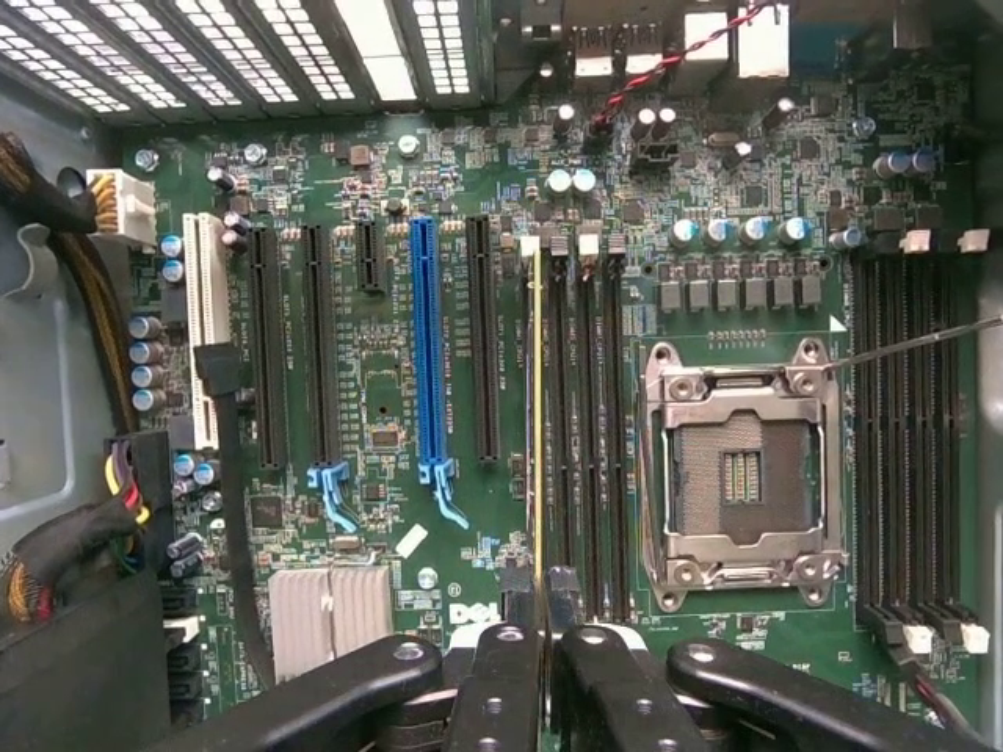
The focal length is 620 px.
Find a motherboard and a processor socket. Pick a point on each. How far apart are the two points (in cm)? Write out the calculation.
Motherboard: pixel (433, 359), depth ≈ 22.6 cm
Processor socket: pixel (740, 442), depth ≈ 23.1 cm
Offset across the image ≈ 11.9 cm
Depth offset = 23.1 - 22.6 = 0.5 cm
Total distance = √(offset across the image² + depth offset²) = √(11.9² + 0.5²) = 11.9 cm
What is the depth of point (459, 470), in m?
0.236
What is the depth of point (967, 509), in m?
0.234
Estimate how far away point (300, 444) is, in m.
0.238
